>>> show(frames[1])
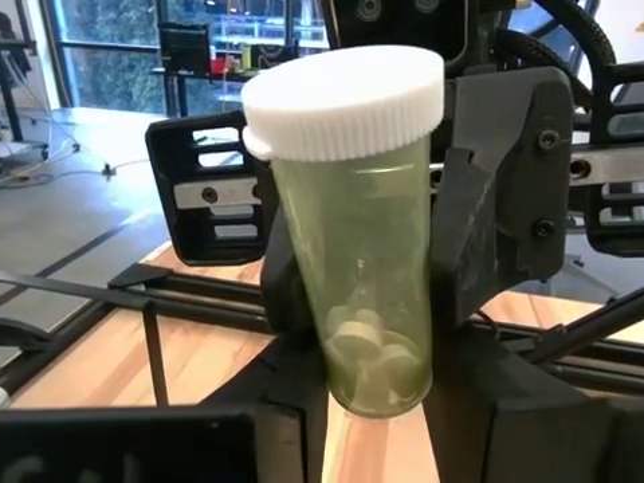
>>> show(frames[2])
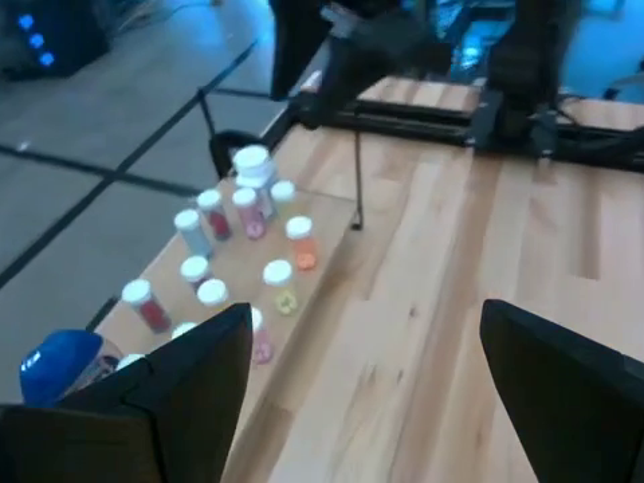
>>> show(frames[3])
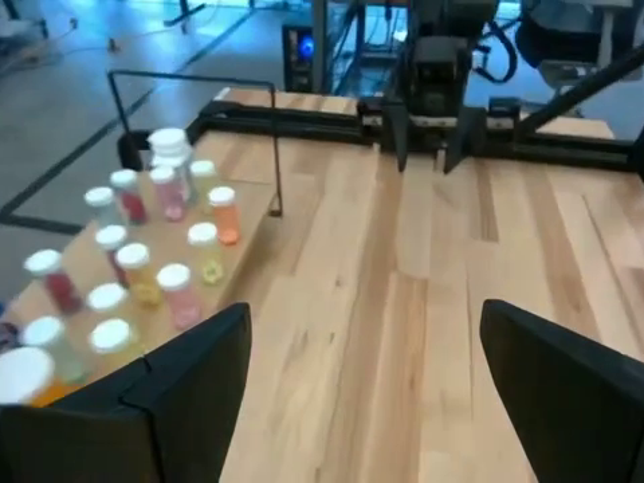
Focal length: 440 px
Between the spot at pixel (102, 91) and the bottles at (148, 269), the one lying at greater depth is the spot at pixel (102, 91).
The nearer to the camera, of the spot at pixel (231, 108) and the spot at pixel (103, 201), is the spot at pixel (103, 201).
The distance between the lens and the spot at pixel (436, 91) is 19 inches.
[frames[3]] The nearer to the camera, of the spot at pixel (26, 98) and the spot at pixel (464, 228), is the spot at pixel (464, 228).
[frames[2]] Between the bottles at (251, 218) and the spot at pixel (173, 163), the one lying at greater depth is the spot at pixel (173, 163).
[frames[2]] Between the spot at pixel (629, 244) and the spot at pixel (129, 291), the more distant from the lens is the spot at pixel (629, 244).
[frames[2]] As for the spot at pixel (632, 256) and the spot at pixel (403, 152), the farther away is the spot at pixel (403, 152).
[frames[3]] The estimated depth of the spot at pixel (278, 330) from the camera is 18 inches.
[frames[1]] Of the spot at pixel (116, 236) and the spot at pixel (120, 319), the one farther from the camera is the spot at pixel (116, 236).
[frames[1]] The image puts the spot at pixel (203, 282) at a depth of 23 inches.
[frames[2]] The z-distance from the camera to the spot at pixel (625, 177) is 24 inches.
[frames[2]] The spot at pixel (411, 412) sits 16 inches from the camera.
